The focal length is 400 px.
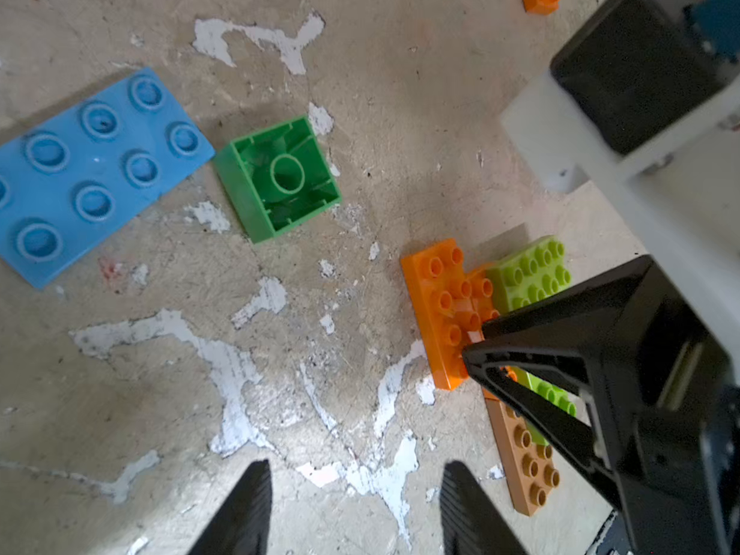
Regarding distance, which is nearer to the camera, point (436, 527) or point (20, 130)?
point (20, 130)

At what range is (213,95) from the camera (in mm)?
144

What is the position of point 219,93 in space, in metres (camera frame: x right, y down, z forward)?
(-0.056, -0.064, 0.146)

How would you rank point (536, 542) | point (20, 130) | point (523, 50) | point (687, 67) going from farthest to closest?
point (523, 50)
point (536, 542)
point (20, 130)
point (687, 67)

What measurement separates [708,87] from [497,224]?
0.16 m

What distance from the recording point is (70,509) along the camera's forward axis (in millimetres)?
113

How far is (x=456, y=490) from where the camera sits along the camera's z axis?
0.281 ft

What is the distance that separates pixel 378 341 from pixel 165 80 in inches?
4.98

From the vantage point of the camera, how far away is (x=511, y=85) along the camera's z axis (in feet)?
0.88

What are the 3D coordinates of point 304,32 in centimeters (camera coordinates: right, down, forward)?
(-2.9, -10.0, 17.0)

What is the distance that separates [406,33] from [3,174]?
0.18 m

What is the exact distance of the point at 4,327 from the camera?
0.11 meters

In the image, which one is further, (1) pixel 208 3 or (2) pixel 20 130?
(1) pixel 208 3

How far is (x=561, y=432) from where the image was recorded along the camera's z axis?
159mm

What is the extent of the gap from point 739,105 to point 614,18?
32 mm

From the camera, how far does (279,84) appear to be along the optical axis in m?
0.16

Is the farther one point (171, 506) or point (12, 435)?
point (171, 506)

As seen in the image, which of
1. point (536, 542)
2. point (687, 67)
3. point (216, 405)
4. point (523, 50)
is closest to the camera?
point (687, 67)

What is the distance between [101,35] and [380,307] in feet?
0.46

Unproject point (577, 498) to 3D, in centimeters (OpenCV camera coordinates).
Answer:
(13.7, 13.6, 27.8)

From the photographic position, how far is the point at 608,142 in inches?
4.07

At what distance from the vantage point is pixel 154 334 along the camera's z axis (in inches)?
5.05

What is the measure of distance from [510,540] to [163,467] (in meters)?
0.11
